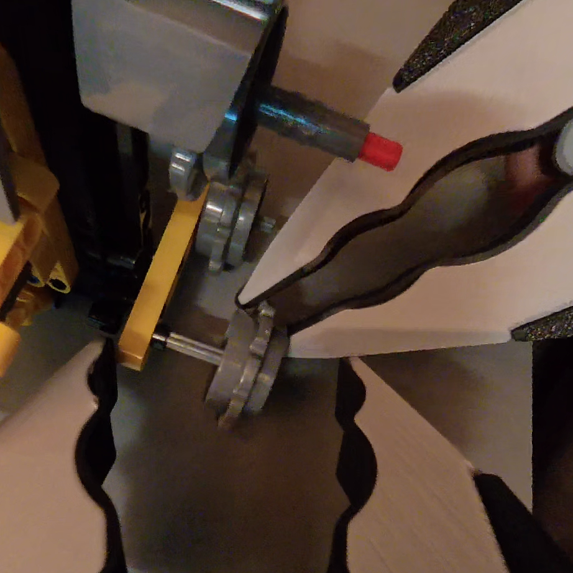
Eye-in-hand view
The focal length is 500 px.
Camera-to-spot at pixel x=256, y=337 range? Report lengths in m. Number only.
0.128
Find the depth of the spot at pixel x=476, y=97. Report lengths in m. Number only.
0.130
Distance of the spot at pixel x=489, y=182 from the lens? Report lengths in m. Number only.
0.234
